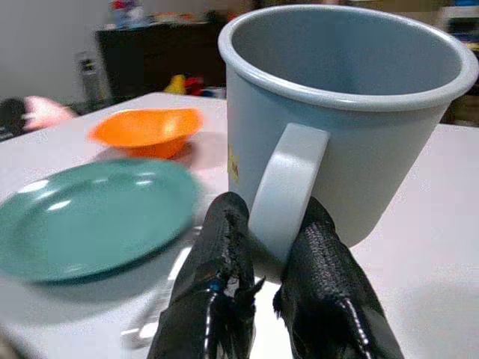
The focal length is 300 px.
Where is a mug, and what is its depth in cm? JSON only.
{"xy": [348, 71], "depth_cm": 14.9}
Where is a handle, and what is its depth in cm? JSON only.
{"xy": [281, 200], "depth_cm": 6.9}
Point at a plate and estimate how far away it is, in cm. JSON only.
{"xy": [90, 218], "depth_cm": 34.0}
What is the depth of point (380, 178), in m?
0.104
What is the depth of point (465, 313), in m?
0.231
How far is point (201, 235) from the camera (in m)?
0.069
